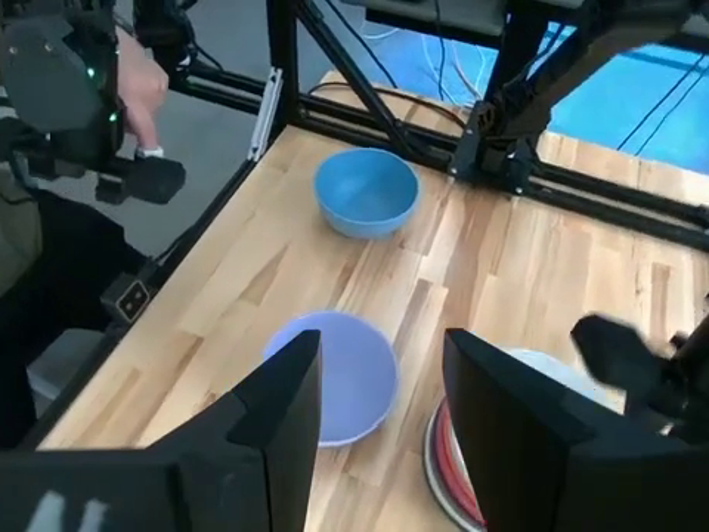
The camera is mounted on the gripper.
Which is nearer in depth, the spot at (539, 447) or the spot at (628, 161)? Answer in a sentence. From the camera's viewpoint, the closer of the spot at (539, 447) and the spot at (628, 161) is the spot at (539, 447).
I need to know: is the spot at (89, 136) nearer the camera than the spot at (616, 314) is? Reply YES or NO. YES
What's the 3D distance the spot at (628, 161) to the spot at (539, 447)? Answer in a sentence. A straight line from the spot at (628, 161) to the spot at (539, 447) would be 93.5 cm long.
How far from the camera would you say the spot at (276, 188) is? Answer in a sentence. Seen from the camera, the spot at (276, 188) lies at a depth of 76.7 cm.
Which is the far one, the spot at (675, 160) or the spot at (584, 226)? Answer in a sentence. Looking at the spot at (675, 160) and the spot at (584, 226), the one further back is the spot at (675, 160).
